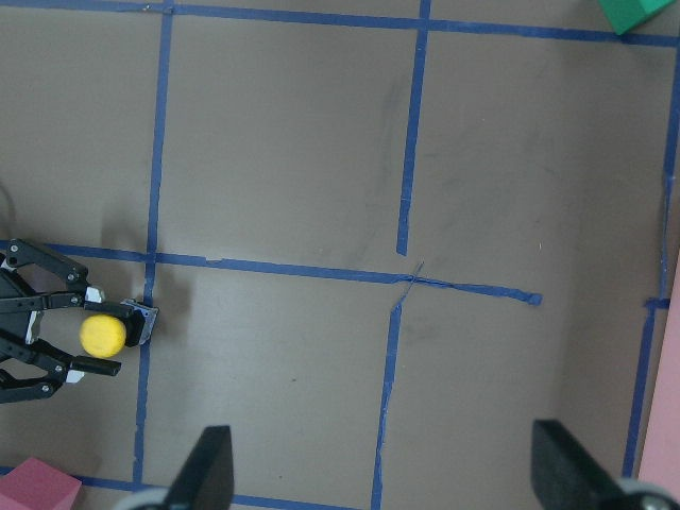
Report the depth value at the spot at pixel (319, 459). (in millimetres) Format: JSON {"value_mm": 488}
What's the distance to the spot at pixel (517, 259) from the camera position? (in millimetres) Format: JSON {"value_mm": 465}
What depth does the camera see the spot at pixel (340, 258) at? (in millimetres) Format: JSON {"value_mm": 474}
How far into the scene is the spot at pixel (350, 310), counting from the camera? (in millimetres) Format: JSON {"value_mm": 477}
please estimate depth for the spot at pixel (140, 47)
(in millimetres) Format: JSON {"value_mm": 471}
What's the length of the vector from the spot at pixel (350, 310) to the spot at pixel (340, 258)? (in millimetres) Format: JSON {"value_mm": 51}
